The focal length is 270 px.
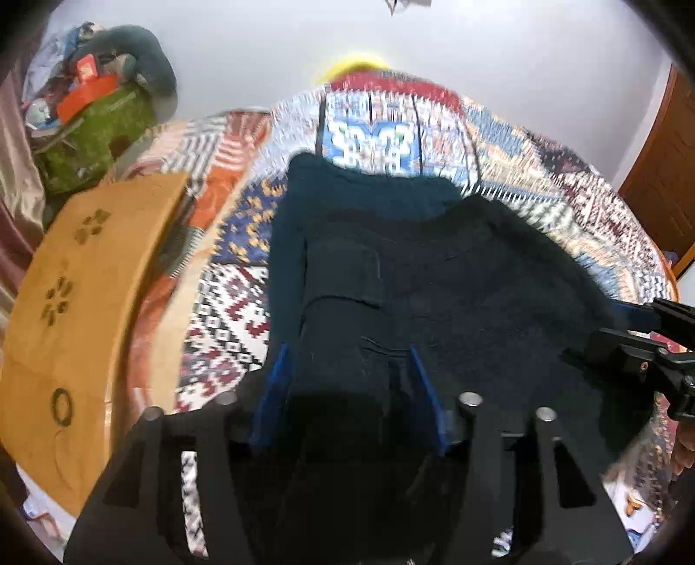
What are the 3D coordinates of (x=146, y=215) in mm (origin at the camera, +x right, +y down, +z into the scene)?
(-283, -91, 288)

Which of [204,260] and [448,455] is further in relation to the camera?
[204,260]

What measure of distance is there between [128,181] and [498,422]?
0.559 metres

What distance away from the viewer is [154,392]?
0.146m

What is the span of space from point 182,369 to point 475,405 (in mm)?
183

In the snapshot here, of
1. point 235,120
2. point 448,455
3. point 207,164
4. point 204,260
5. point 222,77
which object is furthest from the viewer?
point 222,77

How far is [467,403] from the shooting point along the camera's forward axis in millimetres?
69

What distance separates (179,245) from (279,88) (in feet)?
3.189

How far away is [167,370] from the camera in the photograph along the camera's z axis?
0.512 ft

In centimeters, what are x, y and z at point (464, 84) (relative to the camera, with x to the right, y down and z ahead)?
(55.0, -92.5, 92.3)

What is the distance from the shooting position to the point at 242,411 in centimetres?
6.9

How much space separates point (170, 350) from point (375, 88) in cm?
44.3

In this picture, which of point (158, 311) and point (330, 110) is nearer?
point (158, 311)

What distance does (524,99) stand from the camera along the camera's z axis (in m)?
0.930

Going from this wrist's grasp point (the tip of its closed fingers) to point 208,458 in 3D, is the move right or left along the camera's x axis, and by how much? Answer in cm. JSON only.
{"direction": "left", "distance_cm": 3.4}

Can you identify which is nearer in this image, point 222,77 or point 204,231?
point 204,231

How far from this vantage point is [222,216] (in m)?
0.279

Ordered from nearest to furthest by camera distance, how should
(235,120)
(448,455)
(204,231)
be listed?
(448,455)
(204,231)
(235,120)

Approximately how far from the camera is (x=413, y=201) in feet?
0.817

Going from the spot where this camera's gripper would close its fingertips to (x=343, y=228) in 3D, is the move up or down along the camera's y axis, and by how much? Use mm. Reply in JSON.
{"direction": "up", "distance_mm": 75}

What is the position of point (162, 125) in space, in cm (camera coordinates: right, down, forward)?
(-50.7, -42.2, 50.3)

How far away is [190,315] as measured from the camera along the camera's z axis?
191 mm

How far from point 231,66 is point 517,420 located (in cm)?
133.0

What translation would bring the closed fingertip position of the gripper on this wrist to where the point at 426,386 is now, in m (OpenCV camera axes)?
(0.027, 0.001, -0.049)

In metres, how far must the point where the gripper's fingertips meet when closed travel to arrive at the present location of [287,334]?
0.060

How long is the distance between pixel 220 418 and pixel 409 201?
0.241 metres

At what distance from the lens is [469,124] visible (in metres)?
0.356
